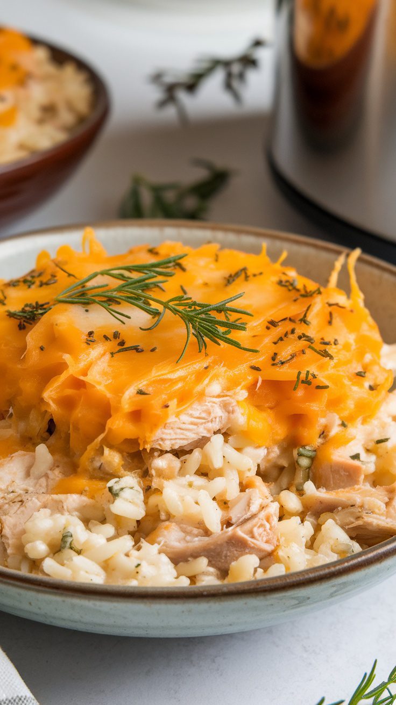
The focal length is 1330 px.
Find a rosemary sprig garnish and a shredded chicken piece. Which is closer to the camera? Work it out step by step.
Rosemary sprig garnish: pixel (146, 303), depth ~ 50.5 cm
Shredded chicken piece: pixel (226, 540), depth ~ 45.7 cm
Depths: 45.7 < 50.5
Closer: shredded chicken piece
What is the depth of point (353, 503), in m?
0.483
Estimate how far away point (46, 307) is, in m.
0.510
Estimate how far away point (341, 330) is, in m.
0.520
